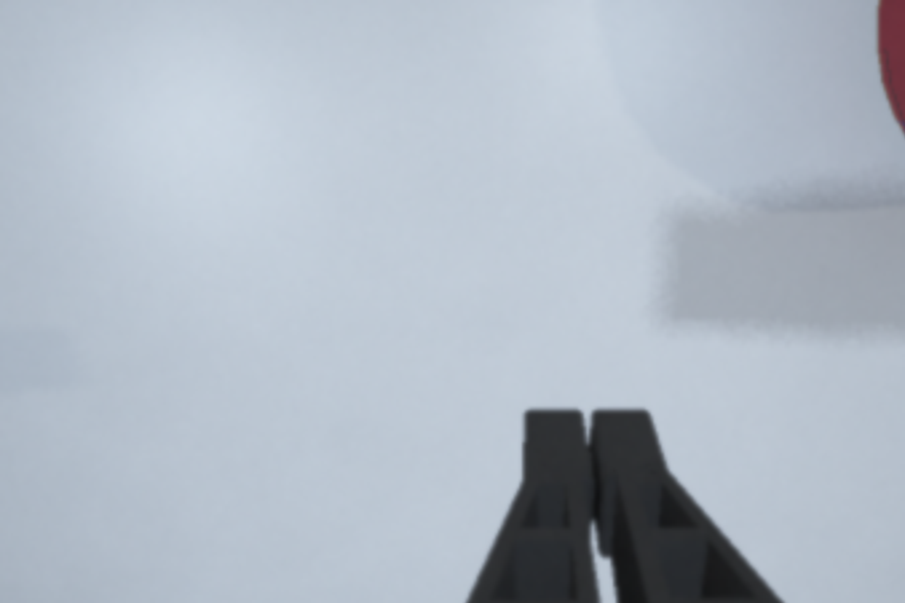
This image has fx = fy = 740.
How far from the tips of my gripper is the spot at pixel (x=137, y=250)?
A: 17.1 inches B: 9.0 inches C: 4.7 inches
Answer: C
